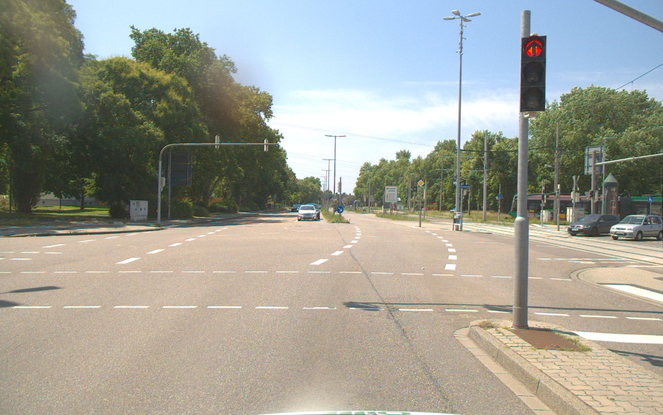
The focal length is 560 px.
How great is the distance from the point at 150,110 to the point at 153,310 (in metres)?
34.9

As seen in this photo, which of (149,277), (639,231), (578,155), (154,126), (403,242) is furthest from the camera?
(578,155)

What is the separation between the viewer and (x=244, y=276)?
11.5 meters

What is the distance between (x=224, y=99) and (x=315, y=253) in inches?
1474

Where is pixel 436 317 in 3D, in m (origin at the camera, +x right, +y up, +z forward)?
(1.38, -1.50, 7.73)

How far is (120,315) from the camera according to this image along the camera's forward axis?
750cm

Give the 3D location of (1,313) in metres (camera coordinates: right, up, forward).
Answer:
(-4.57, -1.42, 7.59)

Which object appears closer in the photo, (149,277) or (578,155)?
(149,277)

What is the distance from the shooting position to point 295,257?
15.8 m

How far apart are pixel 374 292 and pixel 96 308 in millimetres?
4503

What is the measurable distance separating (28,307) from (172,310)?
2166 mm

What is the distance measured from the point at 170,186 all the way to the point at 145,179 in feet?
9.40

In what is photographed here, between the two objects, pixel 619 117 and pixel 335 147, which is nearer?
pixel 335 147

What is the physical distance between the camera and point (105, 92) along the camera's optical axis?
38305mm

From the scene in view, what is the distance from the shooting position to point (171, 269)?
12.7m

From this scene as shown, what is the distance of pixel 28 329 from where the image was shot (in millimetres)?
6684

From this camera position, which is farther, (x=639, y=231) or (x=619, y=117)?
(x=619, y=117)

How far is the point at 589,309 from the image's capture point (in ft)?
29.1

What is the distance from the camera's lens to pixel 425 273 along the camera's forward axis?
1287cm

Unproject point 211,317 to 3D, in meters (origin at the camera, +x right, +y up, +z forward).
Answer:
(-1.70, -1.45, 7.53)

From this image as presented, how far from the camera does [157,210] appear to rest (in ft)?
150

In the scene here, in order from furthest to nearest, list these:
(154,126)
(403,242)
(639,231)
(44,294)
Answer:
(154,126) > (639,231) > (403,242) > (44,294)

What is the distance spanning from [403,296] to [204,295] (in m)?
3.30
